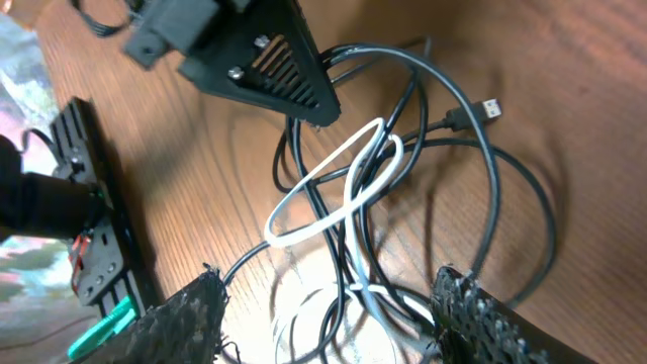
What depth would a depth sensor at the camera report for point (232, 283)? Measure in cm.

Approximately 28.6 centimeters

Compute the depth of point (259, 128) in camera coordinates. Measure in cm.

Approximately 31.9 centimeters

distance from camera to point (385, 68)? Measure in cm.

Approximately 27.4 centimeters

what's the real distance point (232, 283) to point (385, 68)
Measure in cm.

Approximately 22.7 centimeters

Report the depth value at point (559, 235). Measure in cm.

Approximately 19.3 centimeters

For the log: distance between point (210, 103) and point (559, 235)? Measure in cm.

Approximately 33.2 centimeters

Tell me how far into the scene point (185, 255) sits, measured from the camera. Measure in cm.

Approximately 31.8 centimeters

